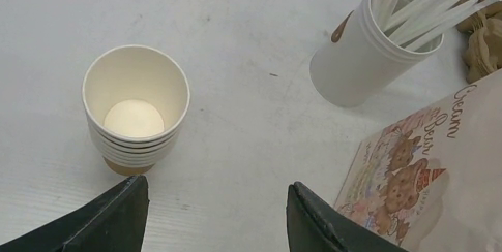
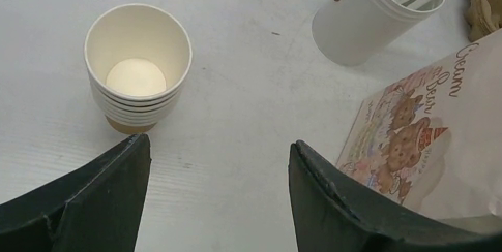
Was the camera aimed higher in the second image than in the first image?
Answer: No.
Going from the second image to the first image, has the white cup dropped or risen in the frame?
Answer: Dropped.
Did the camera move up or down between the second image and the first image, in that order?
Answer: Up.
